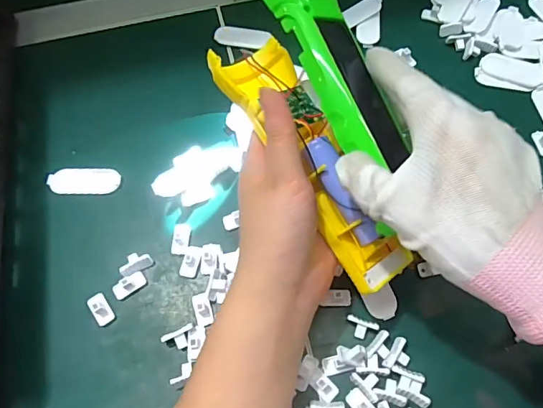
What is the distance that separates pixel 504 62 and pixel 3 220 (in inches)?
15.45

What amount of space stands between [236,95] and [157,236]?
0.387 feet

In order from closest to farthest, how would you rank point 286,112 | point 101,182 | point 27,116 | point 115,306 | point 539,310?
point 539,310
point 286,112
point 115,306
point 101,182
point 27,116

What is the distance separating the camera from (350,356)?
0.852ft

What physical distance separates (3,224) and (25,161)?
0.053 meters

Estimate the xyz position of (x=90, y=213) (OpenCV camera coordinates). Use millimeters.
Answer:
(-126, 6, 330)

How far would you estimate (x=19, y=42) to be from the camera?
40.1 cm

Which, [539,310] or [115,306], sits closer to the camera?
[539,310]

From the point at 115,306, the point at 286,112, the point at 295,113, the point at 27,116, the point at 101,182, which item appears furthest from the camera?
the point at 27,116

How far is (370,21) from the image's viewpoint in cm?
37.9

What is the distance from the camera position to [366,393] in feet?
0.846

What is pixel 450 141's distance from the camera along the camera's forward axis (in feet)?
0.612

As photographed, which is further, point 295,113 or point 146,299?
point 146,299

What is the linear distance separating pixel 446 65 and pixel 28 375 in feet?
1.209

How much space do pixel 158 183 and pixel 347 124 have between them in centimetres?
16.2

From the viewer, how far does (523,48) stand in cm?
35.1

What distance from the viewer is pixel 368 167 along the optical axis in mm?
203

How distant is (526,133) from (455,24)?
11.4 centimetres

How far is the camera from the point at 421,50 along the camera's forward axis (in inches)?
14.29

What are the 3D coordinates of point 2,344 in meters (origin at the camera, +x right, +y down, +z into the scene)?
(-0.160, 0.084, 0.289)

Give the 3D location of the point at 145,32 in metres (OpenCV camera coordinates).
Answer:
(-0.110, -0.153, 0.410)

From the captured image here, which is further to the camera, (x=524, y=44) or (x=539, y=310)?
(x=524, y=44)

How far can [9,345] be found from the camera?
11.41 inches
